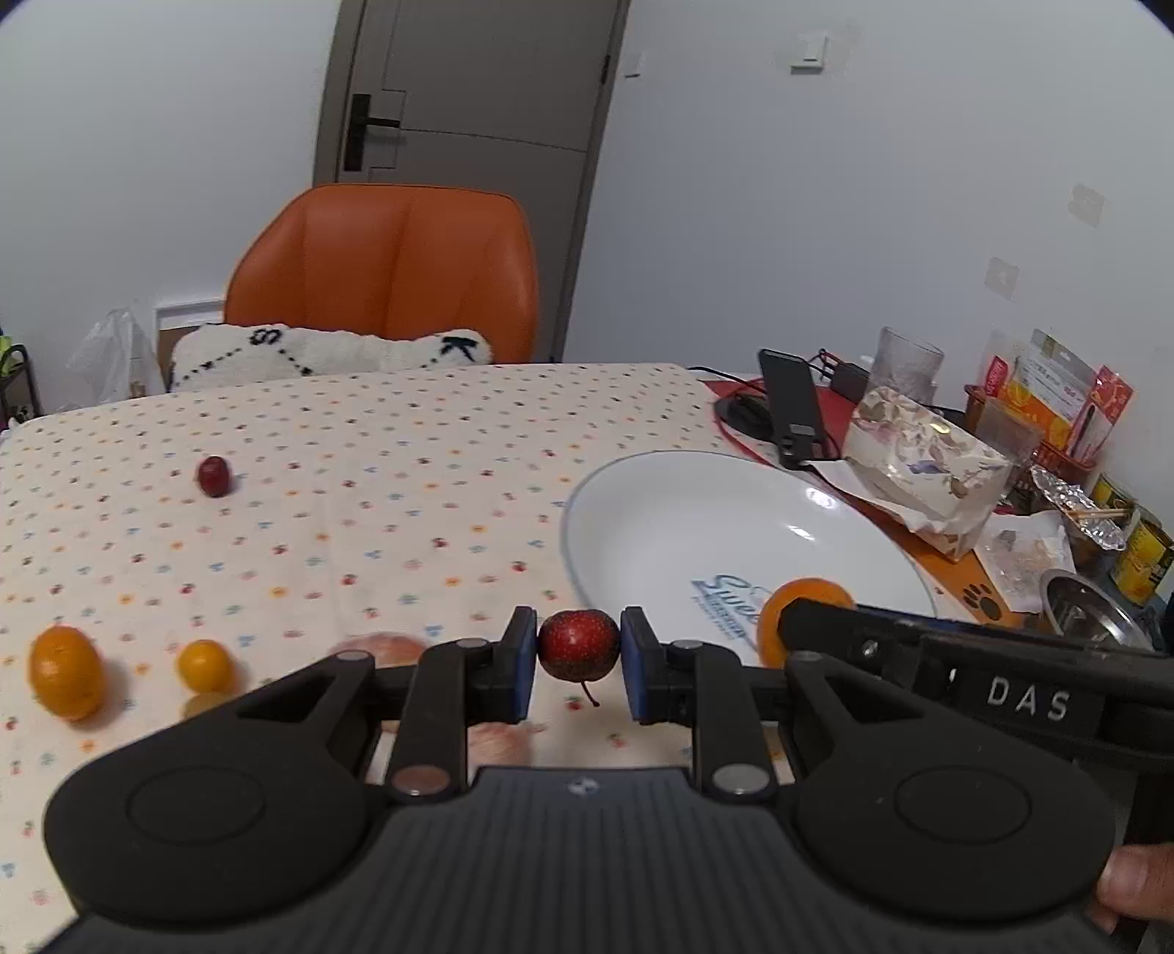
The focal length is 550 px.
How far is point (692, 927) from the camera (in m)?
0.037
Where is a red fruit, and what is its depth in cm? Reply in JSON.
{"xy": [577, 641], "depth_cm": 14.0}
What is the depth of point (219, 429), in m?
0.339
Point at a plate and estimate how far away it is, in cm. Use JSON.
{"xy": [690, 538], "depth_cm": 31.4}
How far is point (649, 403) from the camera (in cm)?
49.2
